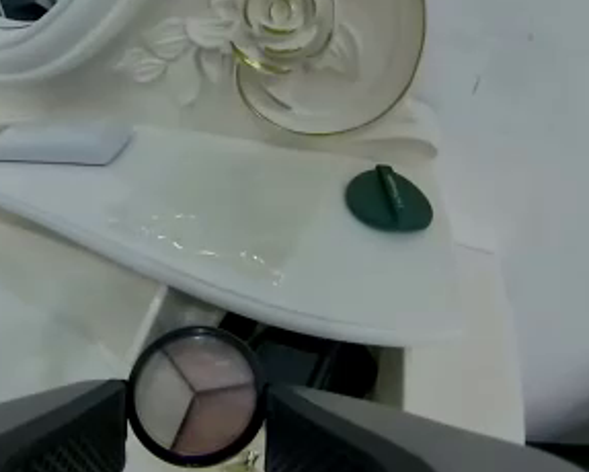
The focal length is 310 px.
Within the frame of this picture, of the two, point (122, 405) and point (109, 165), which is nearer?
point (122, 405)

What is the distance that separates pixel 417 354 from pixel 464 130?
0.175m

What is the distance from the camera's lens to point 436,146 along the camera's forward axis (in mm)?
216

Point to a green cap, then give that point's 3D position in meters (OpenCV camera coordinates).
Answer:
(384, 200), at (0.057, -0.022, 0.201)

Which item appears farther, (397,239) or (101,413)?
(397,239)

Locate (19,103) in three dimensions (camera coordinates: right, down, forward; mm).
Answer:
(-275, -145, 224)

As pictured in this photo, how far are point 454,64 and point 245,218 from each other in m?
0.185

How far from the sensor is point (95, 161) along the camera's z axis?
0.198 m

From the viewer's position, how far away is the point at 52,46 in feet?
0.576

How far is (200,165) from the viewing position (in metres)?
0.214

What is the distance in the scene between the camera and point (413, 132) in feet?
0.697

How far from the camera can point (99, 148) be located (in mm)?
195

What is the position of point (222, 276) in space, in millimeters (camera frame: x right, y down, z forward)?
(-37, 21, 158)

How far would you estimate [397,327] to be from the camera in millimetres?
157

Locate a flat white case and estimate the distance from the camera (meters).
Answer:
(48, 142), 0.189 meters

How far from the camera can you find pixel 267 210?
7.56 inches

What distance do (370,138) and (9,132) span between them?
0.303 metres

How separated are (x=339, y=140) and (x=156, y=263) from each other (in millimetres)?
151

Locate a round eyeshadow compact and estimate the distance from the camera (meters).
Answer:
(195, 392), 0.086 meters

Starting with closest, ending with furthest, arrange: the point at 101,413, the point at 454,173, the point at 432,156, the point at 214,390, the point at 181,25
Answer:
the point at 101,413 < the point at 214,390 < the point at 181,25 < the point at 432,156 < the point at 454,173
